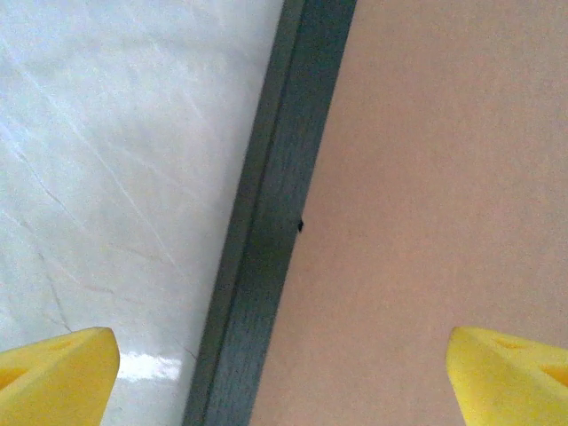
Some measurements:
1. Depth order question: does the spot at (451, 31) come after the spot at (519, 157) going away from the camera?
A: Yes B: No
B
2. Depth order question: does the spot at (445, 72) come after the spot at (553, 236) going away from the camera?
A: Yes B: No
B
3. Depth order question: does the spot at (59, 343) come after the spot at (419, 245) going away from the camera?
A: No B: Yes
A
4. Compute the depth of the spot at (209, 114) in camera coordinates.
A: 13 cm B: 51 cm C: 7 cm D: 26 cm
A
